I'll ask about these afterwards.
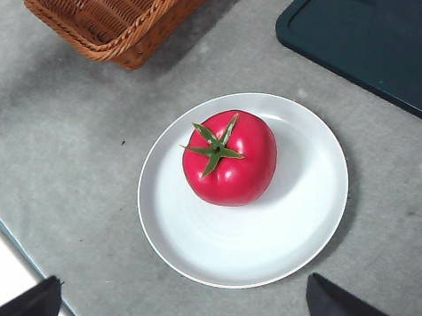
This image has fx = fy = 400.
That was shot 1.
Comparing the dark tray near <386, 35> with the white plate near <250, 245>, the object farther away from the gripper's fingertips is the dark tray.
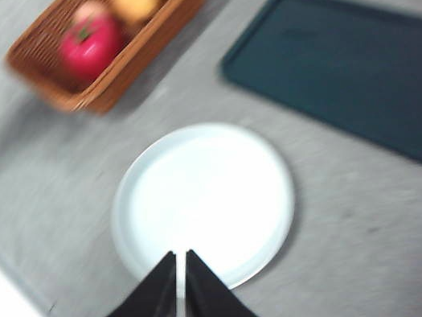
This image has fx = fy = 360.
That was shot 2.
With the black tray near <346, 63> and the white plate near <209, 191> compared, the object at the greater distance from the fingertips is the black tray.
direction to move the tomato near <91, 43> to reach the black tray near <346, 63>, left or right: right
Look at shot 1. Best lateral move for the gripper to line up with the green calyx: right.
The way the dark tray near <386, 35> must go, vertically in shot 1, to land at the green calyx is down.
